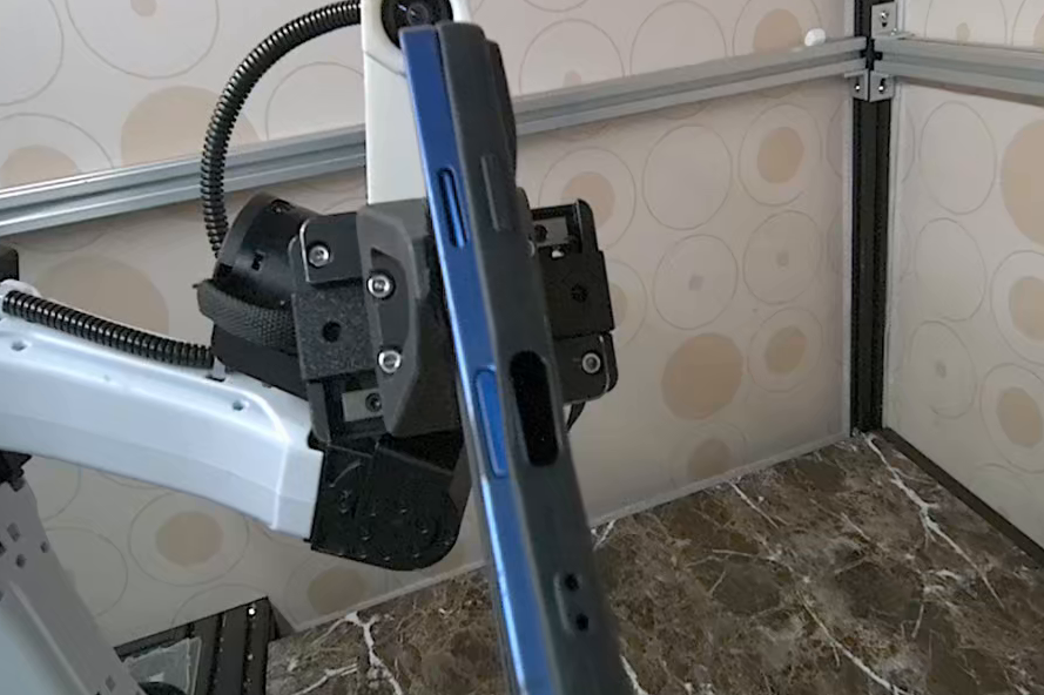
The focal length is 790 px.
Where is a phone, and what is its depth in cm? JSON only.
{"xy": [567, 692], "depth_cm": 9.9}
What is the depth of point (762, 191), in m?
0.870
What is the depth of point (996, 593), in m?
0.717
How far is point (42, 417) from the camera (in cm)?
33.4
